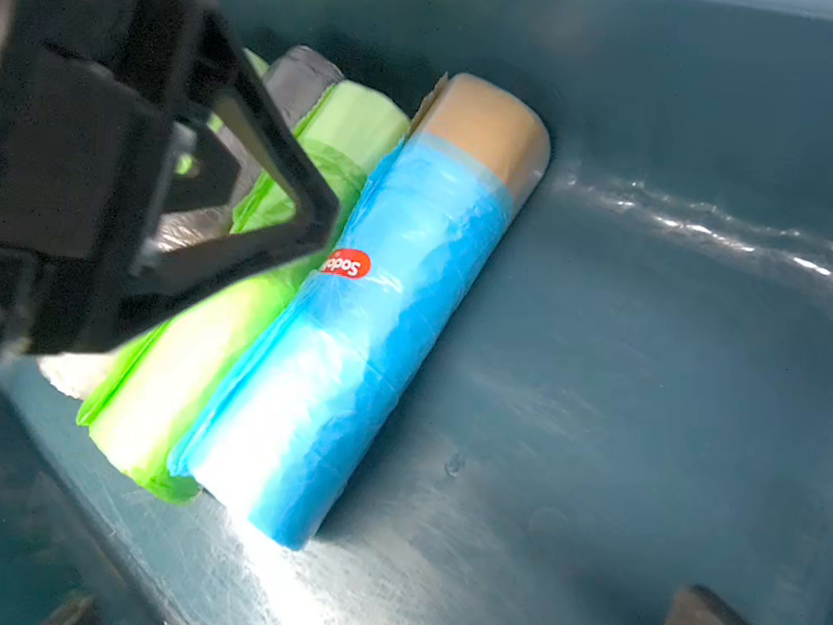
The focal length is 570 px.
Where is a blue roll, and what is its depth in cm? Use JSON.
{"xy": [281, 435], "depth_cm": 16.5}
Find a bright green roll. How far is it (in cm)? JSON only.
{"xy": [144, 411], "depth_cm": 18.6}
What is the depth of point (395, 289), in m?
0.175
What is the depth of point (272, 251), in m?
0.145
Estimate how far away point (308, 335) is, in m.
0.174
